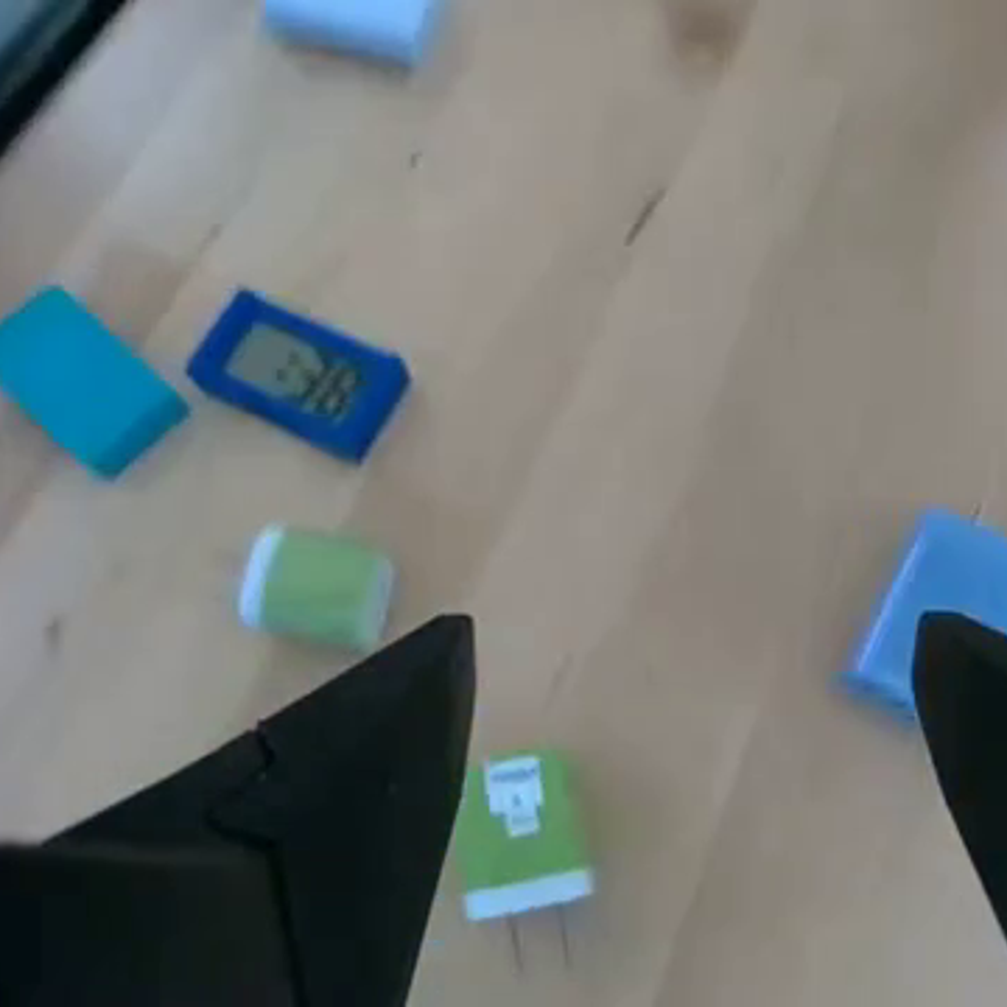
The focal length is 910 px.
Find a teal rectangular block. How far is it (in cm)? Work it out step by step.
Position in the image: (79, 379)
Opposite edges: (12, 314), (146, 448)
Span in the image = √((146 − 12)² + (448 − 314)²) = 190 px
True span ≈ 6.4 cm
Distance from the camera = focal length × true span / span in the image = 910 × 6.4 / 190 = 30.7 cm
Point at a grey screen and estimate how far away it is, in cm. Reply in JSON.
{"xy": [303, 370], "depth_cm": 29.3}
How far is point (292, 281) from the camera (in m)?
0.321
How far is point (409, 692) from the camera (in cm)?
8.3
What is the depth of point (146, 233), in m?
0.328
